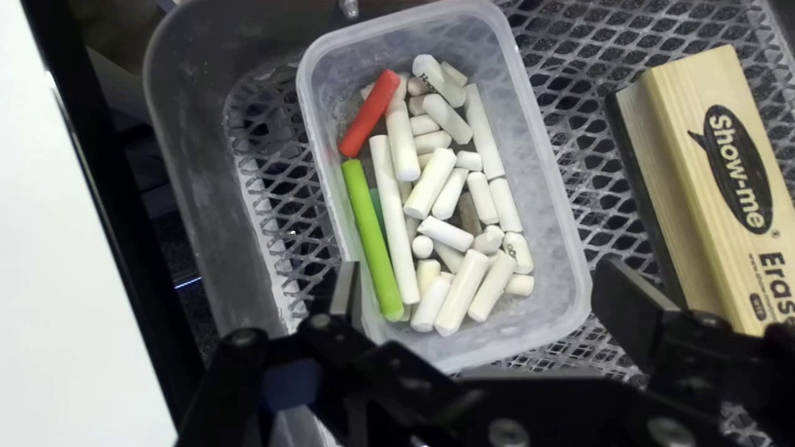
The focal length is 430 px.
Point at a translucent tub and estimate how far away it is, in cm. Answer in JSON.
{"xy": [552, 266], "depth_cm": 18.6}
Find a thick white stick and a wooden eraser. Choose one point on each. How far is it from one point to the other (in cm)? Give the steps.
Thick white stick: pixel (461, 292), depth: about 19.3 cm
Wooden eraser: pixel (702, 199), depth: about 17.6 cm
Difference in the image plane: about 10.5 cm
Depth difference = 19.3 - 17.6 = 1.7 cm
Total distance = sqrt(difference in the image plane^2 + depth difference^2) = sqrt(10.5^2 + 1.7^2) = 10.6 cm
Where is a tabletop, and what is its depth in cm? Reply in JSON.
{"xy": [56, 261], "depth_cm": 13.0}
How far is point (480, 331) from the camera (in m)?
0.186
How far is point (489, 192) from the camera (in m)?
0.207
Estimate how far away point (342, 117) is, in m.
0.201
